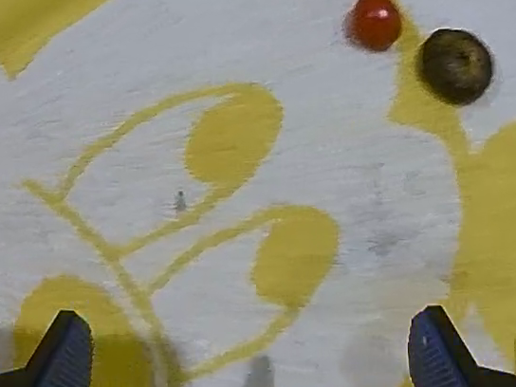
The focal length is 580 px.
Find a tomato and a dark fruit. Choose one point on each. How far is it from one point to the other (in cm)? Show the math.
Tomato: pixel (373, 21), depth: about 28.1 cm
Dark fruit: pixel (456, 66), depth: about 27.4 cm
Difference in the image plane: about 4.7 cm
Depth difference = 28.1 - 27.4 = 0.7 cm
Straight-line distance = sqrt(difference in the image plane^2 + depth difference^2) = sqrt(4.7^2 + 0.7^2) = 4.8 cm
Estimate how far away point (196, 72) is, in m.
0.280
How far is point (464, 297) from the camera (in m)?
0.245
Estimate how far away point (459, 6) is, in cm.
31.3
